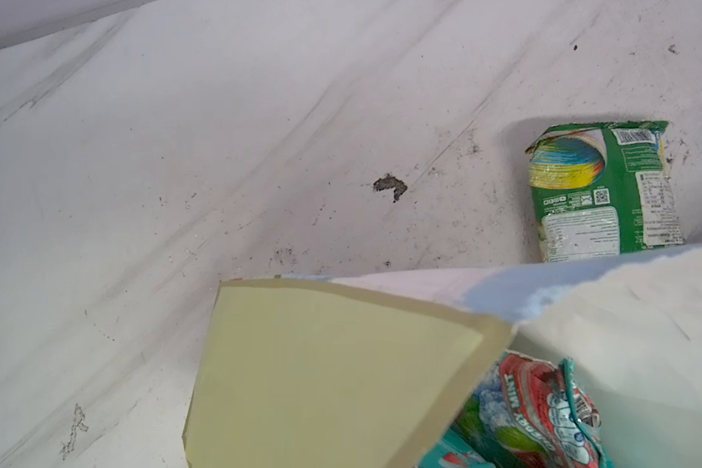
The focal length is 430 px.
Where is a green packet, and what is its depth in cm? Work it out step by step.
Location: (599, 182)
Endpoints: (533, 197), (668, 179)
Size in pixels = sqrt((668 - 533)**2 + (197 - 179)**2) = 136 px
Actual size ~ 11.4 cm
Distance from the camera = focal length * actual size / size in pixels = 430 * 11.4 / 136 = 36.0 cm
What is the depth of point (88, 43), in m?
0.488
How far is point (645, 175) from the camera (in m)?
0.370
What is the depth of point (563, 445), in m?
0.205
